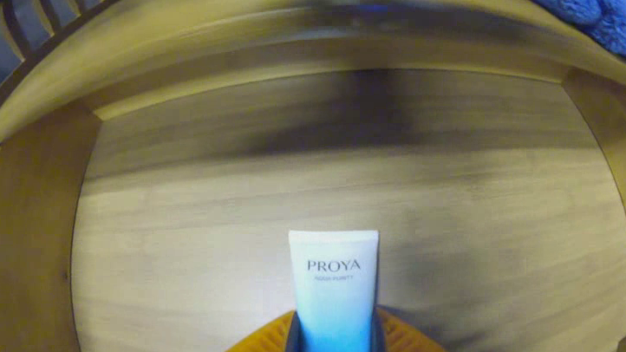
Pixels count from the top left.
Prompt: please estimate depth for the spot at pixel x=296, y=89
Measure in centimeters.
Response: Around 24.9 centimeters.

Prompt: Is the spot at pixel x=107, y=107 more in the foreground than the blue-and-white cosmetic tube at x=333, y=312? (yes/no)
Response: no

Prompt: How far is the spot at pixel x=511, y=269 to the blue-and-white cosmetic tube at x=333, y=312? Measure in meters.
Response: Around 0.132 meters.

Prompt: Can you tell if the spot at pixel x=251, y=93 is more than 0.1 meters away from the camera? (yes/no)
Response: yes

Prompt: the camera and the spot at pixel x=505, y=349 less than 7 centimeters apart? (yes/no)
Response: no

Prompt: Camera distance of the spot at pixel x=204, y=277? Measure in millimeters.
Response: 165 millimeters, roughly.

